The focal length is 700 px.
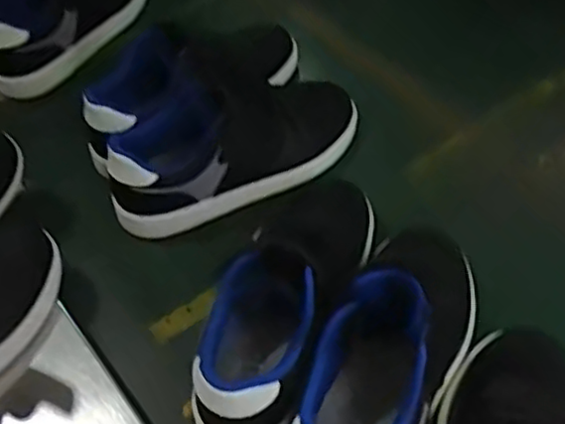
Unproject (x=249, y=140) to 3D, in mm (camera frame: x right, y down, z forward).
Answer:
(-26, -56, 554)

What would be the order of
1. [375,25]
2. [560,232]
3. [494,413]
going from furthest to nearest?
1. [375,25]
2. [560,232]
3. [494,413]

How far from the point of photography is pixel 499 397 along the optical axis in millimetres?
453

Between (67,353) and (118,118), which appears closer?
(67,353)

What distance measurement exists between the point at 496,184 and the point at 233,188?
0.318m

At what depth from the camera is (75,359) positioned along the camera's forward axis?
47.4 cm

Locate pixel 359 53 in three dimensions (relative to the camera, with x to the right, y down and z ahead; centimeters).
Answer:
(11.2, -22.9, 101.9)

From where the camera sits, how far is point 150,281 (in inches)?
22.53

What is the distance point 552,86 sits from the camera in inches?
28.04

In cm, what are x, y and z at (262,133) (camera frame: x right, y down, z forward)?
(-1.6, -6.2, 55.8)

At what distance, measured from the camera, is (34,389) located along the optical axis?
475mm

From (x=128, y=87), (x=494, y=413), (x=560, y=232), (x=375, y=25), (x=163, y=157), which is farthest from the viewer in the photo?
(x=375, y=25)

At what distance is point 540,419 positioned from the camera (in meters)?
0.432

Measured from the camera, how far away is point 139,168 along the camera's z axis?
1.700 ft

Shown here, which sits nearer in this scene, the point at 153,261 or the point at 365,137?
the point at 153,261

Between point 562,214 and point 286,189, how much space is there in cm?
36.9

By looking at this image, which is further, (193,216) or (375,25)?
(375,25)

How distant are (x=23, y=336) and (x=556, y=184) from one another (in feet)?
1.878

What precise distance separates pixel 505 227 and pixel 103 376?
1.595ft

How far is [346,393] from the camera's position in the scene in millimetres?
468

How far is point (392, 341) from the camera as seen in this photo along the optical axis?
468mm

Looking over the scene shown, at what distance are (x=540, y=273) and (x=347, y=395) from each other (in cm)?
42.6

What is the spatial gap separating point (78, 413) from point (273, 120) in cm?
26.7
